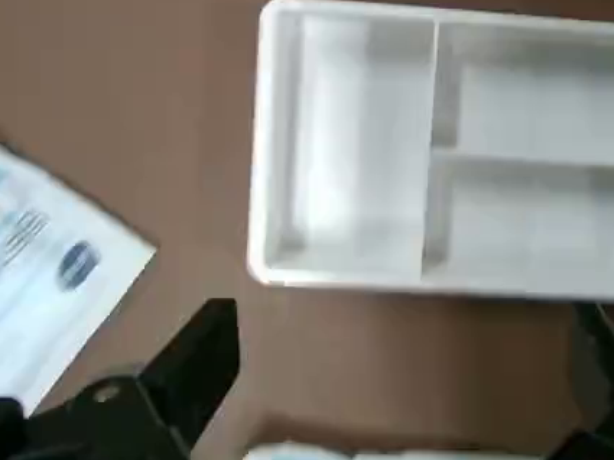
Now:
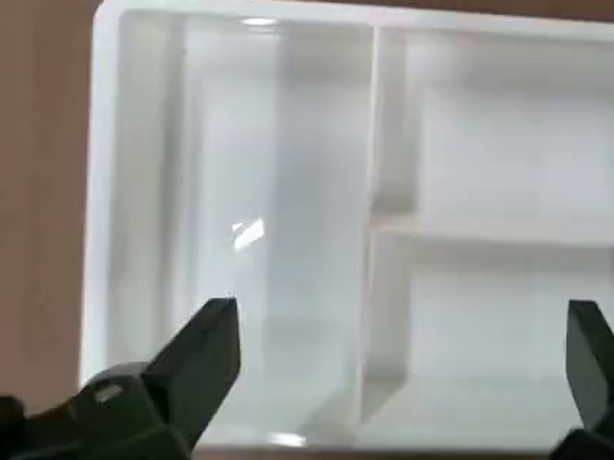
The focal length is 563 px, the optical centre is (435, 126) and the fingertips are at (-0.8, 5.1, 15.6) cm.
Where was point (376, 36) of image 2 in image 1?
[436, 29]
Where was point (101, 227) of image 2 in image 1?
[265, 162]
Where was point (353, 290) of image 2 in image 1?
[416, 194]
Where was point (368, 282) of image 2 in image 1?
[425, 191]
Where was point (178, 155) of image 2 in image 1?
[299, 106]
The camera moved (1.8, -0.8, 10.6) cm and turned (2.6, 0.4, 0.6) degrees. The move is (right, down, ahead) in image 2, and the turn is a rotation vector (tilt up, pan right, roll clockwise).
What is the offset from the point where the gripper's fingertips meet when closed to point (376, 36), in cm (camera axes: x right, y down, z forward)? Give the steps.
In image 1: (436, 29)
Lens distortion: small
Corrected for the turn = (436, 29) rotated by (-2.6, -0.4, -0.6) degrees = (431, 55)
Parallax in x = 431 − 376 = 55 px
Pixels from centre = 431 − 435 = -4 px
Depth = (focal length × move right − pixels from centre × move ahead) ÷ parallax = (563 × 1.8 − (-4) × 10.6) ÷ 55 = (1013.4 − (-42.4)) ÷ 55 = 1055.8 ÷ 55 = 19.2 cm
Right of the camera = (x − centre x) × depth ÷ focal length = (376 − 435) × 19.2 ÷ 563 = -2.0 cm
Down from the camera = (y − centre y) × depth ÷ focal length = (36 − 126) × 19.2 ÷ 563 = -3.1 cm
Offset = (right, down, depth) − fingertips = (-2.0, -3.1, 19.2) − (-0.8, 5.1, 15.6) = (-1.2, -8.2, 3.6) cm
Between the fingers? no
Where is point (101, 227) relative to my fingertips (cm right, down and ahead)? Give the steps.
In image 1: (265, 162)
Lens distortion: small
Corrected for the turn = (265, 162) rotated by (-2.6, -0.4, -0.6) degrees = (261, 190)
Parallax in x = 261 − 101 = 160 px
Pixels from centre = 261 − 435 = -174 px
Depth = (focal length × move right − pixels from centre × move ahead) ÷ parallax = (563 × 1.8 − (-174) × 10.6) ÷ 160 = (1013.4 − (-1844.4)) ÷ 160 = 2857.8 ÷ 160 = 17.9 cm
Right of the camera = (x − centre x) × depth ÷ focal length = (101 − 435) × 17.9 ÷ 563 = -10.6 cm
Down from the camera = (y − centre y) × depth ÷ focal length = (227 − 126) × 17.9 ÷ 563 = 3.2 cm
Offset = (right, down, depth) − fingertips = (-10.6, 3.2, 17.9) − (-0.8, 5.1, 15.6) = (-9.8, -1.9, 2.3) cm
Between the fingers? no
